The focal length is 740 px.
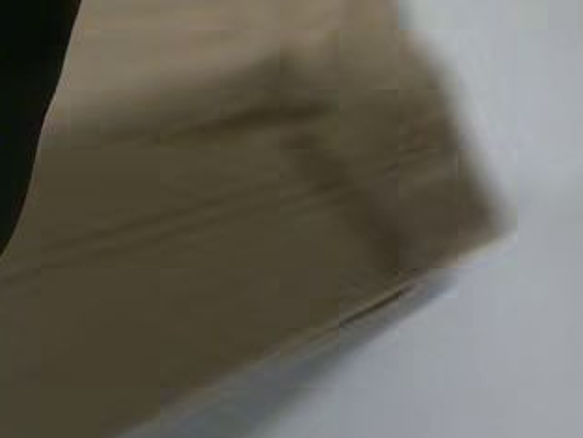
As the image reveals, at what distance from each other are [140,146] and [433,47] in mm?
186

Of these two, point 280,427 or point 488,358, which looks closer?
point 280,427

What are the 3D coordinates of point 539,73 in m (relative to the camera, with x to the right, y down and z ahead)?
(0.147, -0.087, 0.423)

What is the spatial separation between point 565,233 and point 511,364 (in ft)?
0.325

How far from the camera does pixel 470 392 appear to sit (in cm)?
25.4

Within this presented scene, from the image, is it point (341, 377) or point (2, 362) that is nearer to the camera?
point (2, 362)

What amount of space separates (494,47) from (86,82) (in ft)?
0.834

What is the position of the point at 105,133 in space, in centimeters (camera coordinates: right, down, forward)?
(-5.4, -2.5, 22.6)

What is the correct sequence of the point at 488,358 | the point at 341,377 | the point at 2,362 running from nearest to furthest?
the point at 2,362 → the point at 341,377 → the point at 488,358

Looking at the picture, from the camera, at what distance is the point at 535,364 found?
281 millimetres

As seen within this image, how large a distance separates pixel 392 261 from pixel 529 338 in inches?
2.87

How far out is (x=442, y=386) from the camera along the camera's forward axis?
0.815 feet

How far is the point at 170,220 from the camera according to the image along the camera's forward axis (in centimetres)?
22.3

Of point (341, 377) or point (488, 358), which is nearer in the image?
point (341, 377)

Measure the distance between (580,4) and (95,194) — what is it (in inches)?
17.56

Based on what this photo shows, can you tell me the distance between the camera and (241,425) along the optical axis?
0.658 ft

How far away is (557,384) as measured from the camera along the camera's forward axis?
282 mm

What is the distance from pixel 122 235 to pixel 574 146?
0.925 feet

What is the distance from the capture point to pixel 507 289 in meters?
0.295

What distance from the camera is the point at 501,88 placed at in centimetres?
38.5

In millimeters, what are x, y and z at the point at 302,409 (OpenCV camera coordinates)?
(4, 55, 213)

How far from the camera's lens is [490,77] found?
15.11 inches

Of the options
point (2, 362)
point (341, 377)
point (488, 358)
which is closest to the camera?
point (2, 362)
